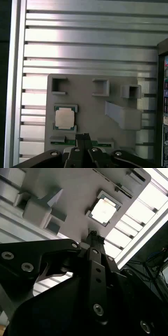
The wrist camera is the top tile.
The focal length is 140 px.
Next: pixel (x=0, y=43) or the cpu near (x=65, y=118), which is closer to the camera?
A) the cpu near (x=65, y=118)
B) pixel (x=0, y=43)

A) the cpu near (x=65, y=118)

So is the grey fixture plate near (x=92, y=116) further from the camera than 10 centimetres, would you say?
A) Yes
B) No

A) Yes

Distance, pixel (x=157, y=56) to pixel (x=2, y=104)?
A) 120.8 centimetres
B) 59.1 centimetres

A) 120.8 centimetres

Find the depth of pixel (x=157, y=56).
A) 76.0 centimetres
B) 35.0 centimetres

B) 35.0 centimetres

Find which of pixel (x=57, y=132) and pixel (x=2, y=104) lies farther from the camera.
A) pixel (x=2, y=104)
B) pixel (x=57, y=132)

A) pixel (x=2, y=104)

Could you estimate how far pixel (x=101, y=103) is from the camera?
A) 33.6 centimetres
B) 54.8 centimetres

A) 33.6 centimetres

